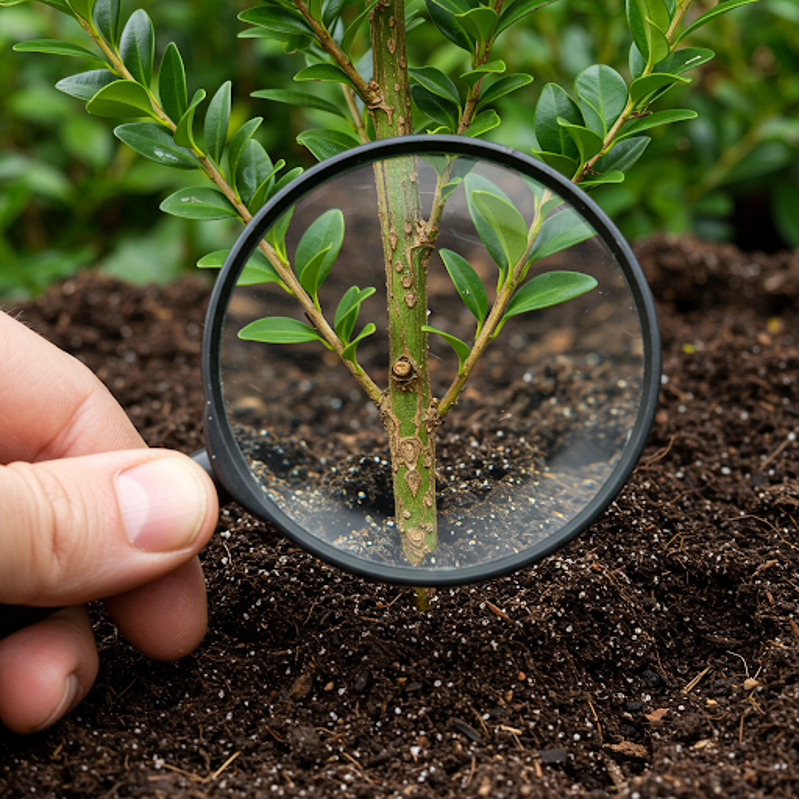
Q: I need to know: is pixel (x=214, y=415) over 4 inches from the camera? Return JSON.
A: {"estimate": true}
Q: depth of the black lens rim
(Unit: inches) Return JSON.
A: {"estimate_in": 7.6}
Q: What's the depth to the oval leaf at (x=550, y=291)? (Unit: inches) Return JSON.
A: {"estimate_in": 7.8}
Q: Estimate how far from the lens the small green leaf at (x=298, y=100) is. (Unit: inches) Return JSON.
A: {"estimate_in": 8.0}
